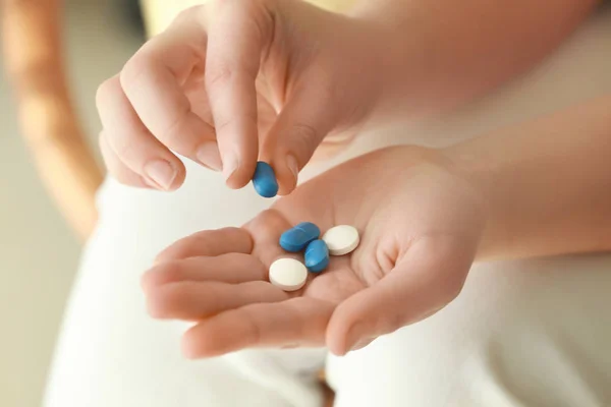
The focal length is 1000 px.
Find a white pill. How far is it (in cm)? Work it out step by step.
Position in the image: (288, 274)
Edge pixels: (270, 271), (307, 278)
Apparent size = sqrt((307 - 270)^2 + (278 - 271)^2) = 38 px
Real size ≈ 1.3 cm
Depth = focal length * real size / apparent size = 1000 * 1.3 / 38 = 34.2 cm
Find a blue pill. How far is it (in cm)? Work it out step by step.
Position in the image: (299, 236)
Edge pixels: (280, 246), (318, 227)
Apparent size = sqrt((318 - 280)^2 + (246 - 227)^2) = 42 px
Real size ≈ 1.5 cm
Depth = focal length * real size / apparent size = 1000 * 1.5 / 42 = 35.7 cm
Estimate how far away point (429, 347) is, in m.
0.361
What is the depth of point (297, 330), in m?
0.301
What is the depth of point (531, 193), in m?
0.380
